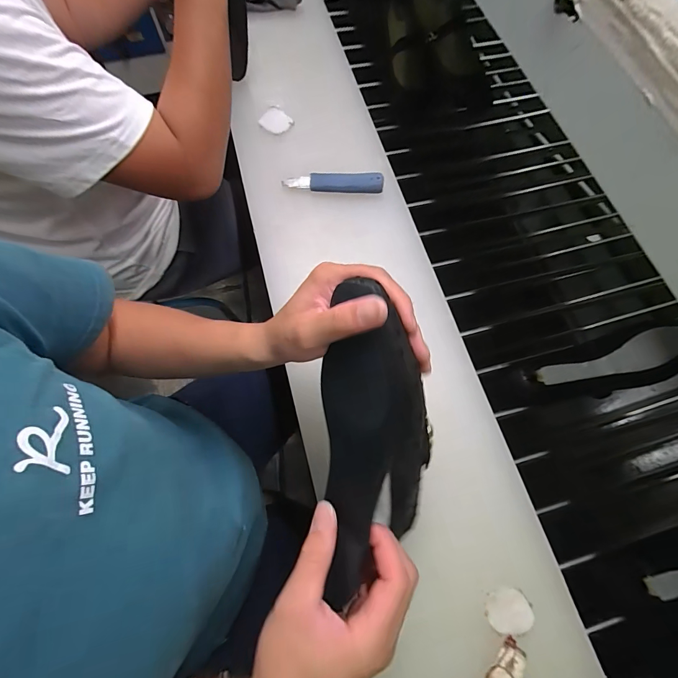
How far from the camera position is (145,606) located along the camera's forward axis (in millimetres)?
236

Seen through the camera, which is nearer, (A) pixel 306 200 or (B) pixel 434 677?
(B) pixel 434 677

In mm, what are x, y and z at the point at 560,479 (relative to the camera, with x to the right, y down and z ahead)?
(299, 187, 468)

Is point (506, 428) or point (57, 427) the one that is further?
point (506, 428)

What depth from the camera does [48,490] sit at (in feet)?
0.681

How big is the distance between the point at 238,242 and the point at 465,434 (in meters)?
0.509

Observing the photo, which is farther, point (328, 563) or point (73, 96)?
point (73, 96)

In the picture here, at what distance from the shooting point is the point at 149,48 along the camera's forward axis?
1433mm

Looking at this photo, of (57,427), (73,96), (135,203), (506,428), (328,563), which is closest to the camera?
(57,427)

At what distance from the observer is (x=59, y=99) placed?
13.21 inches

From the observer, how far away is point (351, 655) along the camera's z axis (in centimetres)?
23.4

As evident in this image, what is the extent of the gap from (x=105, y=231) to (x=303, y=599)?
57.8cm

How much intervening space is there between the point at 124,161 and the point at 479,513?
1.907 feet

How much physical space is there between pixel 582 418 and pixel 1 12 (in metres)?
0.749

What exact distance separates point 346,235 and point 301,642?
0.466 meters

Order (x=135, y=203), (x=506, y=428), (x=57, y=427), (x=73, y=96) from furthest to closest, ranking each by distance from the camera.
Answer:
(x=135, y=203) > (x=506, y=428) > (x=73, y=96) > (x=57, y=427)

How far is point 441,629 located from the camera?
37.1cm

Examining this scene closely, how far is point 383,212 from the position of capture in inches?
20.64

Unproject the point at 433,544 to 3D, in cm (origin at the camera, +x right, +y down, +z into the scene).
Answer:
(10.8, 23.1, 39.7)

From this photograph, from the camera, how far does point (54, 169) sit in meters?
0.372

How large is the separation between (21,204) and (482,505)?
2.288 ft

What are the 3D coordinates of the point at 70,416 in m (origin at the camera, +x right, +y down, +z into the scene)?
(-0.180, 0.051, 0.239)

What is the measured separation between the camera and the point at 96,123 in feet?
1.191
